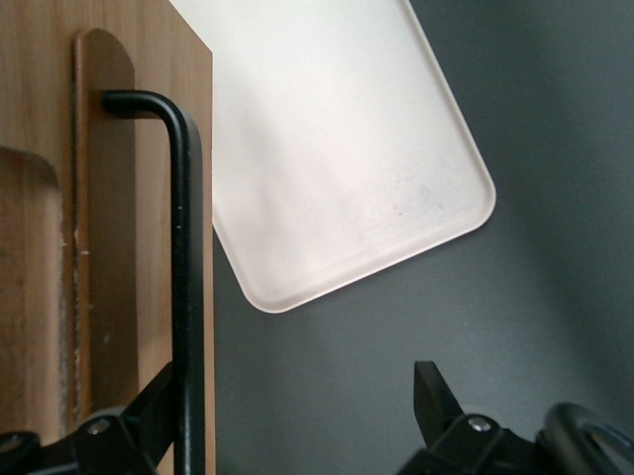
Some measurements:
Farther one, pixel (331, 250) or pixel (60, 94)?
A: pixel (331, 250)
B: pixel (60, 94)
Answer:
A
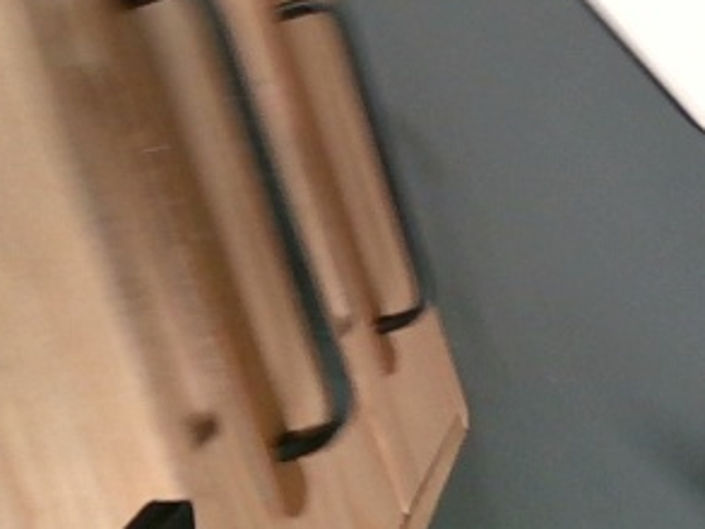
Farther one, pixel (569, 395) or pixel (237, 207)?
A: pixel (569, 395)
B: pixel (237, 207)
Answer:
A
